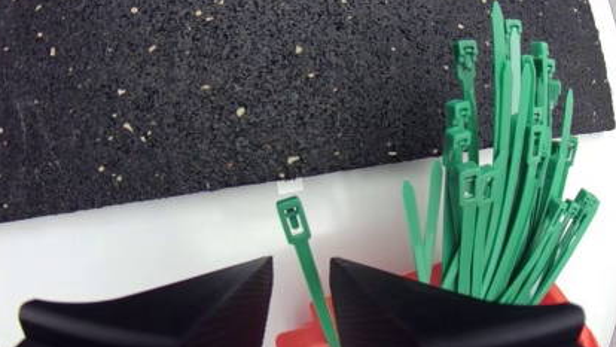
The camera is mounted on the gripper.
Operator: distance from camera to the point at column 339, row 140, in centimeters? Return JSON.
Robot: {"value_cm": 18.5}
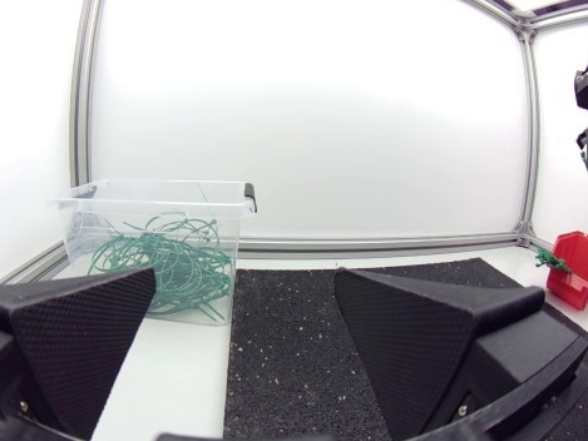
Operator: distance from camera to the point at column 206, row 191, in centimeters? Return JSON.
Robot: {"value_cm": 45.4}
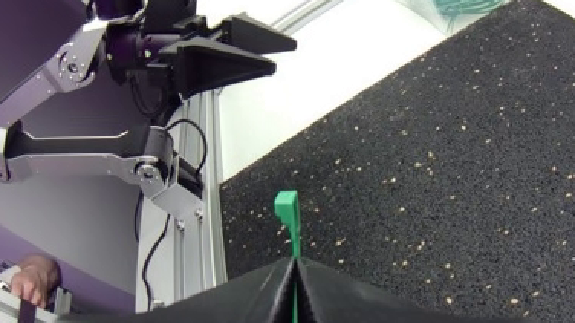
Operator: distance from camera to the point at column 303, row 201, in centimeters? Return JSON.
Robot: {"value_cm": 43.1}
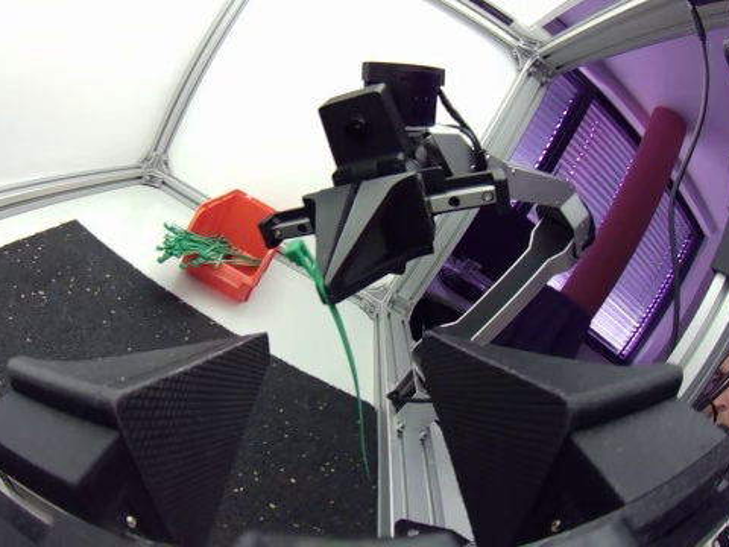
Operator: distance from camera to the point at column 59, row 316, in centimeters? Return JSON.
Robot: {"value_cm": 28.1}
